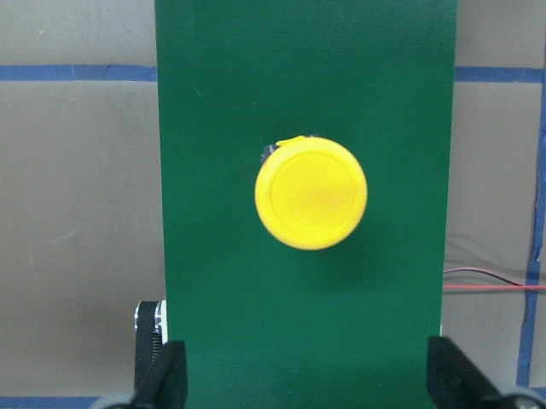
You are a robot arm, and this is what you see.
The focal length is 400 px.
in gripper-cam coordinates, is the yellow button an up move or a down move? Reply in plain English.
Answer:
From the wrist cam's viewpoint, getting the tool on the yellow button means going up.
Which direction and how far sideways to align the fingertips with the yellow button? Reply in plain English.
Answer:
The left/right gap between the gripper fingers and the yellow button measures 0.3 centimeters to the right.
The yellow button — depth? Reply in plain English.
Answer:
The yellow button sits 15.6 centimeters from the camera.
